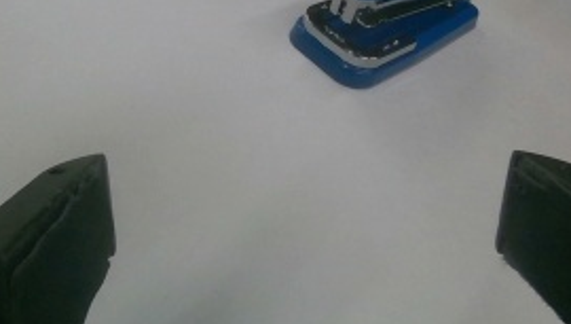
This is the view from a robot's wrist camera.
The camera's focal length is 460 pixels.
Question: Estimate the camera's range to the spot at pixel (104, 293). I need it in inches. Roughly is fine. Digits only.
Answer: 6

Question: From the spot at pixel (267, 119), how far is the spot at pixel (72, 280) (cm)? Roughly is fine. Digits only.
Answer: 15

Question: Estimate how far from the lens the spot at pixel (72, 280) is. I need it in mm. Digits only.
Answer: 76

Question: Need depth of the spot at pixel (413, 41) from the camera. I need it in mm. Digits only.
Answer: 254

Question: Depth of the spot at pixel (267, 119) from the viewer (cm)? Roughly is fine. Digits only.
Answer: 21

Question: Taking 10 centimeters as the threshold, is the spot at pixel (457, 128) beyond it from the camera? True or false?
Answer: true

